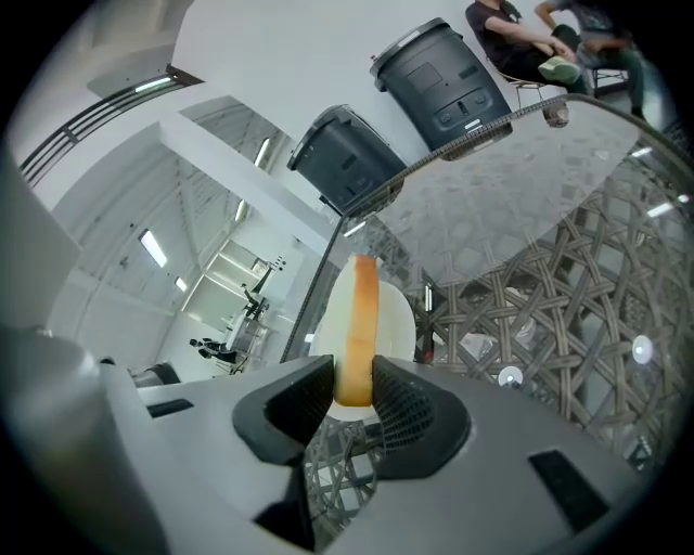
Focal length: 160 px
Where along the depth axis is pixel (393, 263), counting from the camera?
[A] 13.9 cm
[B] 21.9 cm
B
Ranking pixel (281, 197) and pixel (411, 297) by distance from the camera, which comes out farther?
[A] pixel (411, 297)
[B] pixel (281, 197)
B
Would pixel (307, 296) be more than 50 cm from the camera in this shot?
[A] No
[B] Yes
A
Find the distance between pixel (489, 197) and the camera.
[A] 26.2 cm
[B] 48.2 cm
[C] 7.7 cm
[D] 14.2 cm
D
